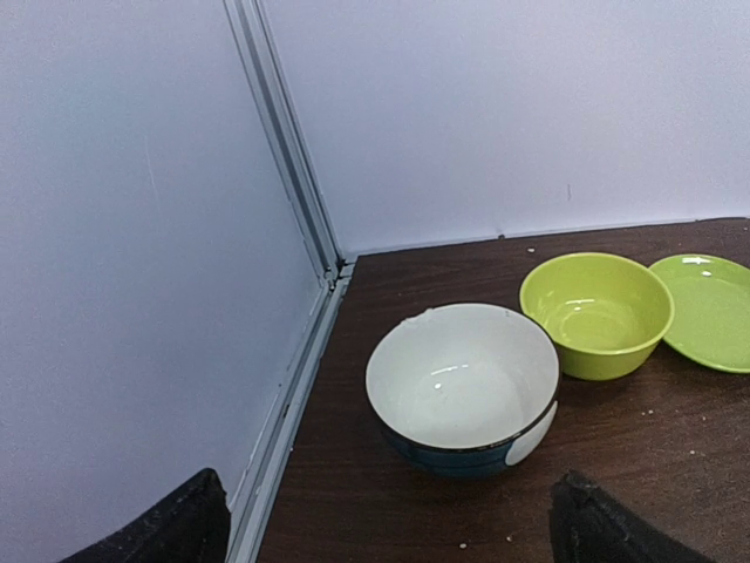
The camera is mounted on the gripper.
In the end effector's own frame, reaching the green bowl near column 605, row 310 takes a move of 0.176 m right, 0.044 m down and 0.194 m forward.
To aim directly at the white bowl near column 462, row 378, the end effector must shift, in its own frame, down.
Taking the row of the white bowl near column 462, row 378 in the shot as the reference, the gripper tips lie below it.
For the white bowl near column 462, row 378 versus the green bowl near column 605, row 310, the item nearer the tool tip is the white bowl.
